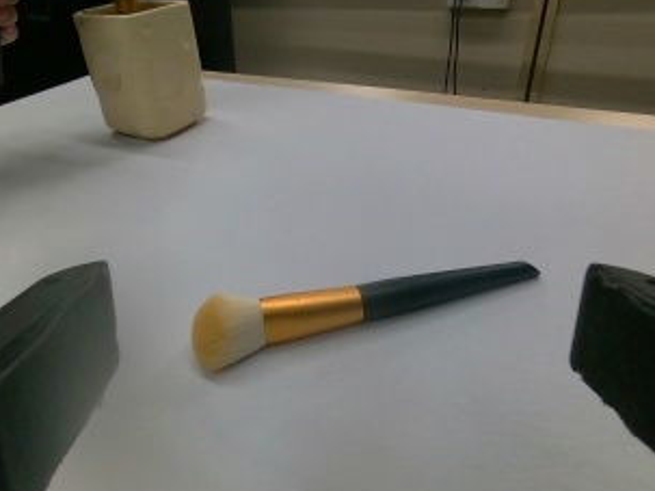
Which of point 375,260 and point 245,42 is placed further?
point 245,42

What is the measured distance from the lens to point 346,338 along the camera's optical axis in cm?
21.6

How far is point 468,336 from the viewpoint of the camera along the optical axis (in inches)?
8.43

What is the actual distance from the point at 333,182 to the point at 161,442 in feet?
0.71

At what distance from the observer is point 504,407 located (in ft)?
0.60

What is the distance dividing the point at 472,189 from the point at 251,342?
0.647ft

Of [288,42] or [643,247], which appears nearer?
[643,247]

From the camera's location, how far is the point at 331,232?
28.9 cm

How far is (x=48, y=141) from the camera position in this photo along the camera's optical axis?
0.44 meters

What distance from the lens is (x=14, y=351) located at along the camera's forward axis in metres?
0.06

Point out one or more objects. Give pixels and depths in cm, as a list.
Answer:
- cup (145, 68): 38.7 cm

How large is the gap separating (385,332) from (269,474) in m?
0.08

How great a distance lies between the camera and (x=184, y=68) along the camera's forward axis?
1.373ft

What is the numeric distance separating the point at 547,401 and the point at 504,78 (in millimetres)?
1448

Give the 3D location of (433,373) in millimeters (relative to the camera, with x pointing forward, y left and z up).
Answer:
(198, -44, -53)

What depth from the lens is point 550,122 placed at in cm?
41.9

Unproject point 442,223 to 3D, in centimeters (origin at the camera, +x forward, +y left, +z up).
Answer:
(29.2, -7.0, 1.3)

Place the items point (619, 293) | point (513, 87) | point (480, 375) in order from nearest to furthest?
point (619, 293) < point (480, 375) < point (513, 87)
